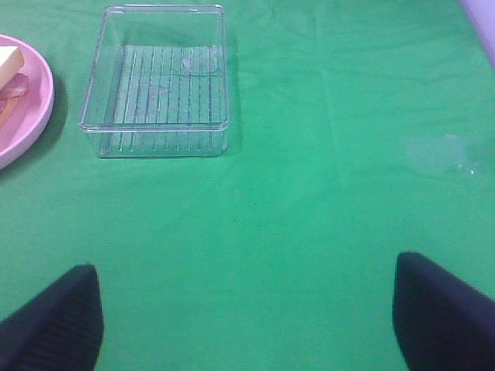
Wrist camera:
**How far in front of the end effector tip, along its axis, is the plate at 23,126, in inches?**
Roughly 13.9 in.

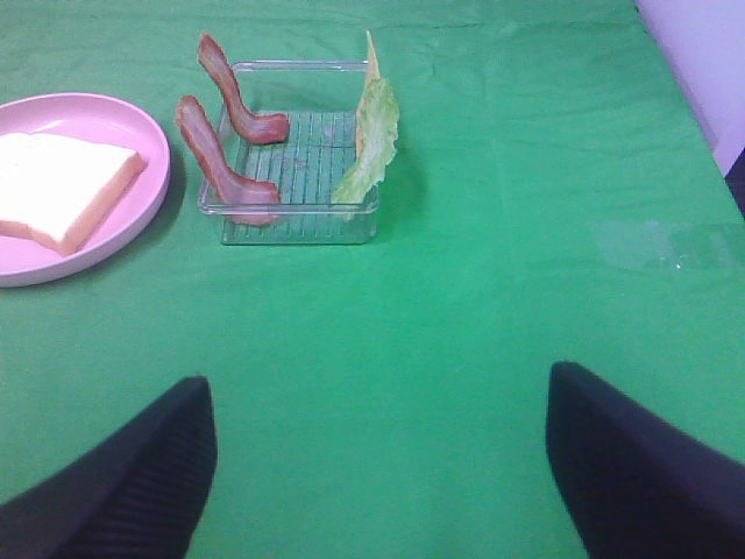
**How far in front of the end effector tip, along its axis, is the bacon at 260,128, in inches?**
Roughly 17.2 in.

